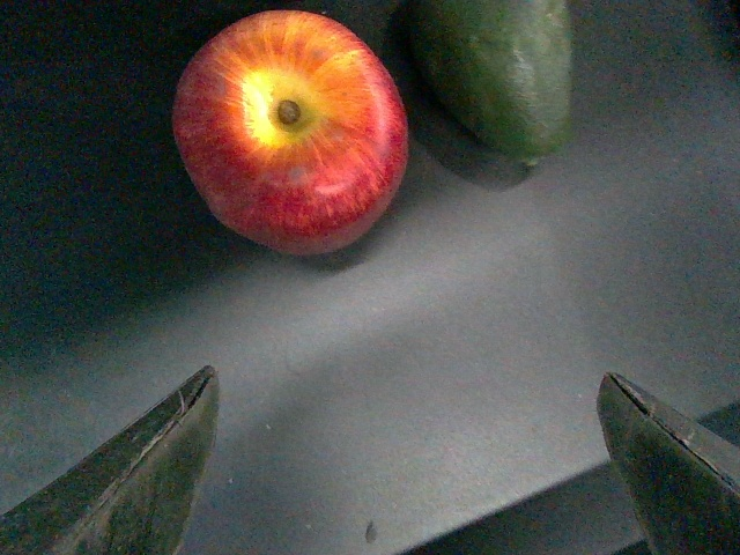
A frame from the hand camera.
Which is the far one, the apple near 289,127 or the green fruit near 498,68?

the green fruit

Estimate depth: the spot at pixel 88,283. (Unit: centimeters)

19.2 cm

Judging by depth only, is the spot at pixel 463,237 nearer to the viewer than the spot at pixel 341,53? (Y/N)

N

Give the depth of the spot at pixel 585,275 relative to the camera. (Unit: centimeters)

21.0 cm

